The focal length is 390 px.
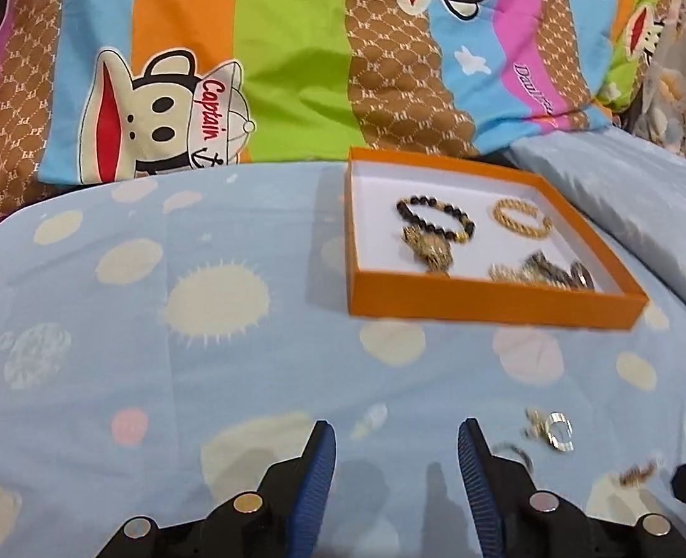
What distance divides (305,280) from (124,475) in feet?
0.485

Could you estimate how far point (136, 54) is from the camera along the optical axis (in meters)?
0.341

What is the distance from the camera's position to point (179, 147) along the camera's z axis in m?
0.385

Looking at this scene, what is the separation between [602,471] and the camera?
136 mm

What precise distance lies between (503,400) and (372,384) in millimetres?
66

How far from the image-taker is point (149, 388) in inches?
6.40

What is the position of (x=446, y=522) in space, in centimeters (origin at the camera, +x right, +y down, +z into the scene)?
(3.7, 9.2, 12.2)

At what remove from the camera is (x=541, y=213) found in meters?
0.354

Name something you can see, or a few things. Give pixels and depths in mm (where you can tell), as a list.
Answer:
- orange box (489,300): 204 mm
- light blue sheet (143,360): 175 mm
- gold ring (556,431)
- striped cartoon-monkey blanket (268,46): 408 mm
- gold chain bracelet (522,218)
- black bead bracelet (434,217)

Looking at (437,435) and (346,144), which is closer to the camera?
(437,435)

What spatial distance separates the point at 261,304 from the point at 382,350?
2.85 inches

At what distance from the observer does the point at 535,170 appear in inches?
17.15

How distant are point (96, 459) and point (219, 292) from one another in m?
0.117

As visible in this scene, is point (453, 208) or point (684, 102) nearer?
point (453, 208)

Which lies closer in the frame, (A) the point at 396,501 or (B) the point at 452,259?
(A) the point at 396,501

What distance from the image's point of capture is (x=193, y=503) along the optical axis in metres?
0.122

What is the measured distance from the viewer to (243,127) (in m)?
0.432

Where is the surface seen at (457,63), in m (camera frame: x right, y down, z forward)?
(0.158, -0.330, 0.502)
